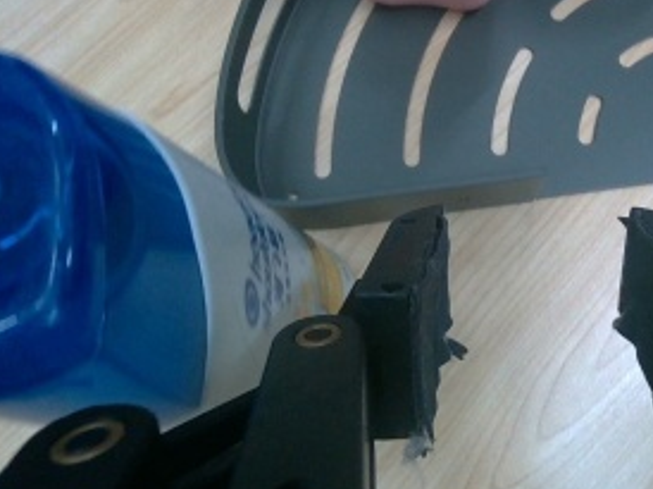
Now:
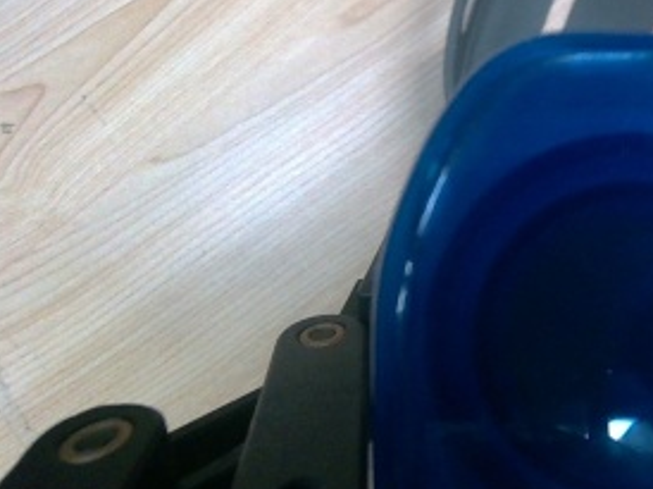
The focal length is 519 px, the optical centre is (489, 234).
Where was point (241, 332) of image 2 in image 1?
hidden
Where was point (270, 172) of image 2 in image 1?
hidden
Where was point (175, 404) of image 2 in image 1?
hidden
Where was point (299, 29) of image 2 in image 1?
hidden
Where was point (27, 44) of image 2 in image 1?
out of view
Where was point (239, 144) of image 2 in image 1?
hidden
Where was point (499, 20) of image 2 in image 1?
[286, 94]
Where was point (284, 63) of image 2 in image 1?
hidden
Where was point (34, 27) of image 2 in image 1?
out of view
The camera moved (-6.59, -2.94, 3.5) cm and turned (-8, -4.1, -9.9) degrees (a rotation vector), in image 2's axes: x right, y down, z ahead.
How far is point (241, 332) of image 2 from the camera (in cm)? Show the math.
Same point in image 1: hidden, so can't triangulate
Depth by eye ≈ 19.4 cm
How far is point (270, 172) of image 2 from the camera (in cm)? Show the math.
Same point in image 1: hidden, so can't triangulate
Depth by eye ≈ 19.6 cm
